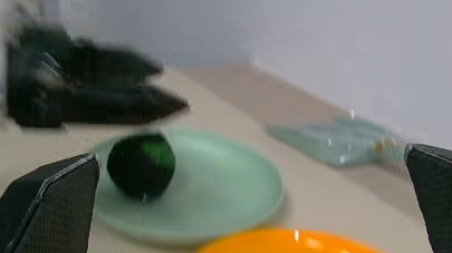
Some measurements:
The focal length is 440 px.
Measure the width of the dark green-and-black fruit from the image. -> 58 mm
